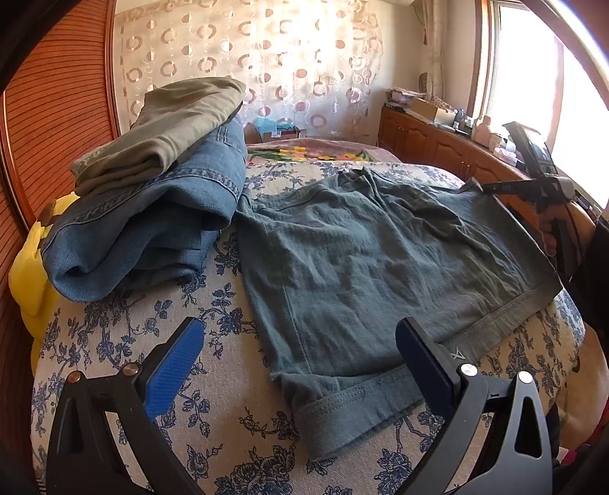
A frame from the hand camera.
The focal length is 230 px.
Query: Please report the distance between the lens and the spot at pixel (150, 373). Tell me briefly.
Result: Approximately 6.2 cm.
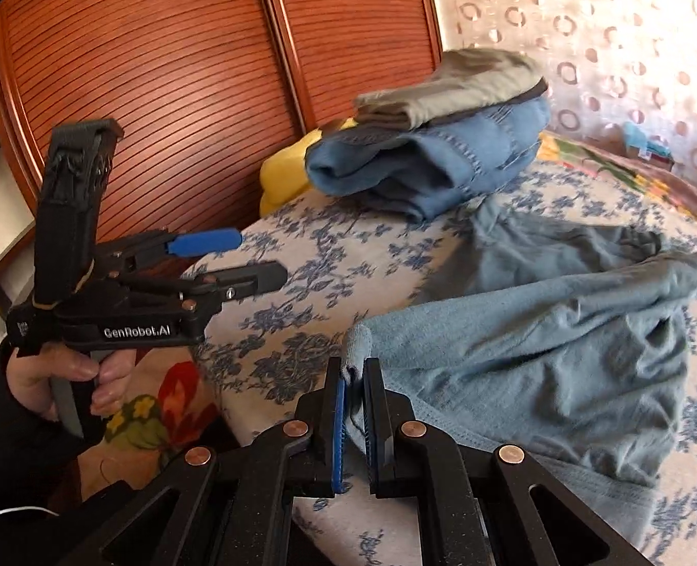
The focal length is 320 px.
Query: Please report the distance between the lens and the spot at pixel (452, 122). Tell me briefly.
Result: Approximately 27.4 cm.
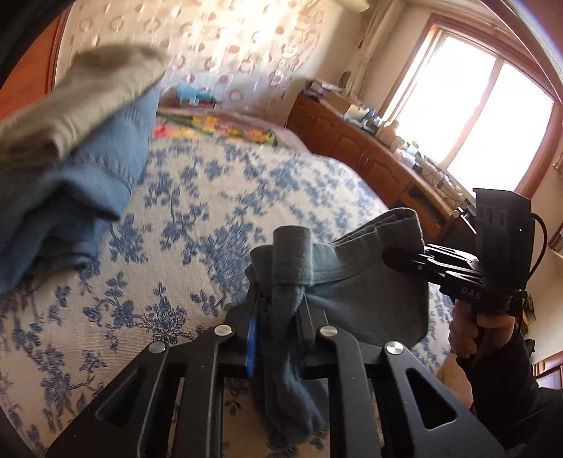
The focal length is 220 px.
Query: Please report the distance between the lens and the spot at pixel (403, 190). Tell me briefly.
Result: Approximately 118.8 cm.
